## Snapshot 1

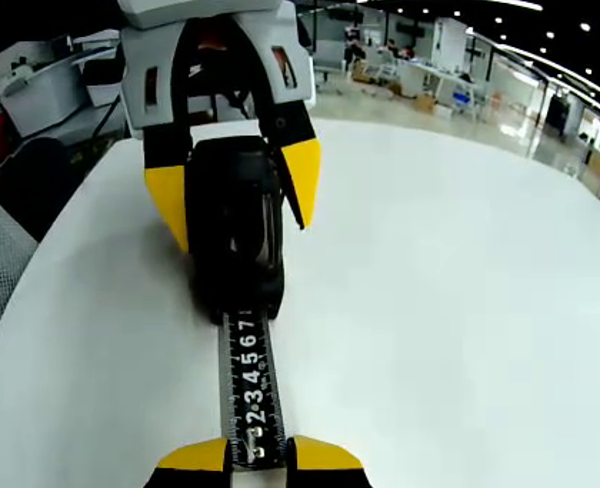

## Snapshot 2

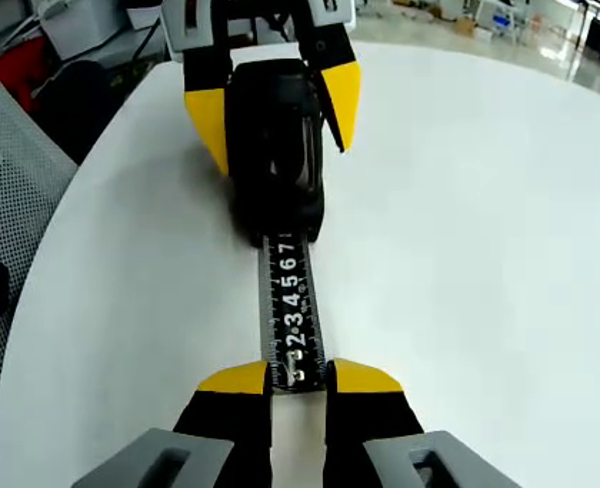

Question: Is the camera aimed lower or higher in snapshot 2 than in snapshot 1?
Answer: Lower

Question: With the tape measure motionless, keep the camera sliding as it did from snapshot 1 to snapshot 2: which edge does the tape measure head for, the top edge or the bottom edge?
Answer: The top edge

